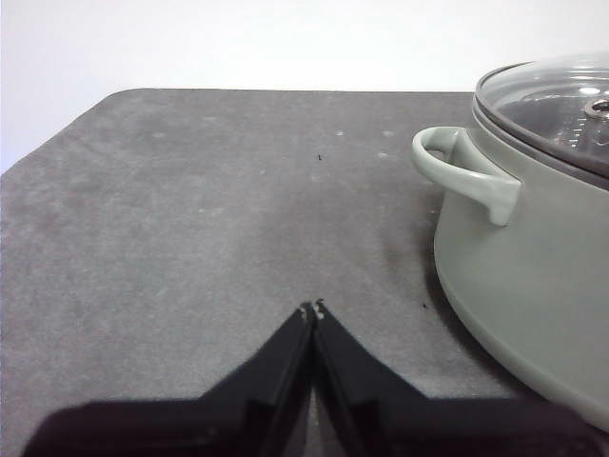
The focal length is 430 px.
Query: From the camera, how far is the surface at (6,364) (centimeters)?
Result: 25.7
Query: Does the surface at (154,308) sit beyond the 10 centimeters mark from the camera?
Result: Yes
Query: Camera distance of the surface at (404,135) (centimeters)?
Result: 56.7
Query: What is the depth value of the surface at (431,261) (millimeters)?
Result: 343
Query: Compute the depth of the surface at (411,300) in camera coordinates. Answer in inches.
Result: 12.0
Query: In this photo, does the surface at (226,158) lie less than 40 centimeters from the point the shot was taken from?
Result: No
